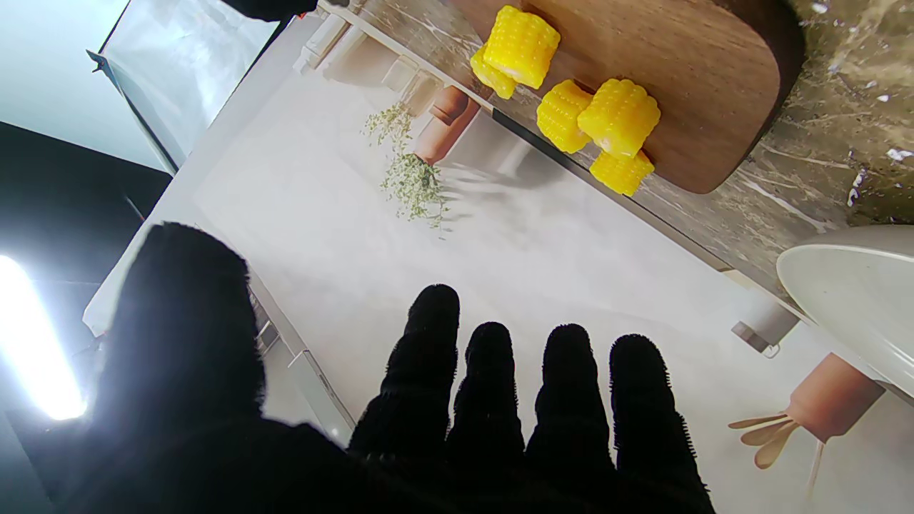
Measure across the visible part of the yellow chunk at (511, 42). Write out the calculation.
Actual size ~ 4.3 cm
Opposite edges: (490, 35), (551, 57)
Apparent size = sqrt((551 - 490)**2 + (57 - 35)**2) = 65 px
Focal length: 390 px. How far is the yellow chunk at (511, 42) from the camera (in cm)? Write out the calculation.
Distance from the camera = focal length * actual size / apparent size = 390 * 4.3 / 65 = 25.8 cm
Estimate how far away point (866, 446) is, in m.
0.45
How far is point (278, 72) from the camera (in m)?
1.04
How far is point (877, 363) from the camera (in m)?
0.29
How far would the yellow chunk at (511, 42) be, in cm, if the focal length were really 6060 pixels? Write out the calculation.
Distance from the camera = focal length * actual size / apparent size = 6060 * 4.3 / 65 = 400.9 cm
